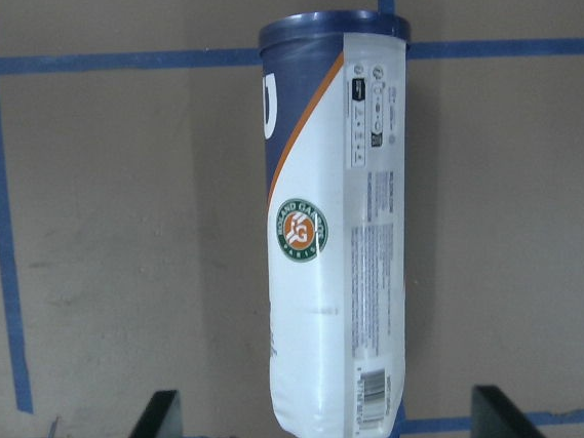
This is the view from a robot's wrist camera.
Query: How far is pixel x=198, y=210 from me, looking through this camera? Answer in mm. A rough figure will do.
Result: 294
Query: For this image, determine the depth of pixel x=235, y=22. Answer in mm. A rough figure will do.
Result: 283
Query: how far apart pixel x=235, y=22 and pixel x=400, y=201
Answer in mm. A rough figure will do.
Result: 145
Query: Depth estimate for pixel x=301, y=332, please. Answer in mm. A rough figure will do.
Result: 238
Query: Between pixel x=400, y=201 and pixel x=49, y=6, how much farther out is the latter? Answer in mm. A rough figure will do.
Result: 36
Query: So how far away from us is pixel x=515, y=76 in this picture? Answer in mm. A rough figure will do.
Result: 292
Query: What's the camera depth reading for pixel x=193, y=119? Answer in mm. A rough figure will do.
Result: 287
